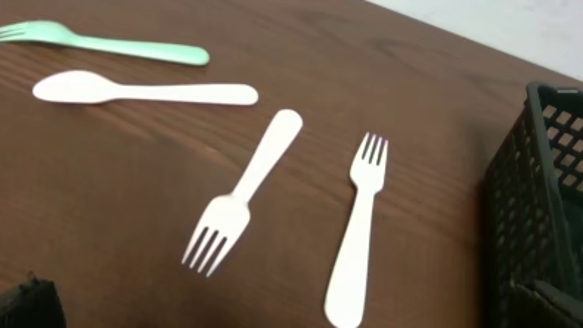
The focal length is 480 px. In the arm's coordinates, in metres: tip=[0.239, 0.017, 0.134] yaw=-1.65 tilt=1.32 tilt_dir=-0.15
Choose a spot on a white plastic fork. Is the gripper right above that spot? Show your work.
White plastic fork: pixel (369, 164)
Going straight down, the gripper lands: below the image
Error right in the image ≈ 0.112 m
Error up in the image ≈ 0.214 m
Image right, in the arm's axes = (cos(yaw), sin(yaw)) = (cos(-1.65), sin(-1.65)) = (-0.079, -0.997)
Image up, in the arm's axes = (-sin(yaw), cos(yaw)) = (0.997, -0.079)
Move = error right * image right + error up * image up = 0.112 * (-0.079, -0.997) + 0.214 * (0.997, -0.079) = (0.205, -0.129) m
Goal = tip + move = (0.239, 0.017) + (0.205, -0.129) = (0.444, -0.112) m
Distance to move = sqrt(0.205^2 + (-0.129)^2) = 0.242 m
Lined up (within 0.02 m)? 0.242 >= 0.02, so no
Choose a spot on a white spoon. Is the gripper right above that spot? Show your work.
White spoon: pixel (71, 86)
Going straight down, the gripper lands: below the image
Error right in the image ≈ -0.110 m
Error up in the image ≈ 0.222 m
Image right, in the arm's axes = (cos(yaw), sin(yaw)) = (cos(-1.65), sin(-1.65)) = (-0.079, -0.997)
Image up, in the arm's axes = (-sin(yaw), cos(yaw)) = (0.997, -0.079)
Move = error right * image right + error up * image up = -0.110 * (-0.079, -0.997) + 0.222 * (0.997, -0.079) = (0.230, 0.092) m
Goal = tip + move = (0.239, 0.017) + (0.230, 0.092) = (0.469, 0.109) m
Distance to move = sqrt(0.230^2 + 0.092^2) = 0.248 m
Lined up (within 0.02 m)? 0.248 >= 0.02, so no
